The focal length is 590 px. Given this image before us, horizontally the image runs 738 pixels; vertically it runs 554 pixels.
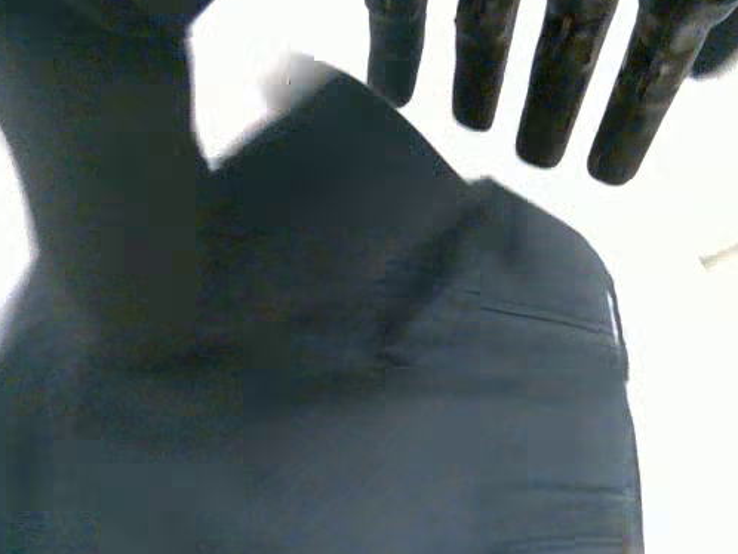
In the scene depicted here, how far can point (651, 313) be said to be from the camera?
1.924ft

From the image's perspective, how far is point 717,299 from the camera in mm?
689

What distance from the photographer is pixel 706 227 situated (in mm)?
724

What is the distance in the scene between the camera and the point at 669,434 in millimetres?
489

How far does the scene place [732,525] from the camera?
0.462 m

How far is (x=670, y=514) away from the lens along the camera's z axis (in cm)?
43.8

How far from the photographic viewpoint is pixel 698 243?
2.386ft
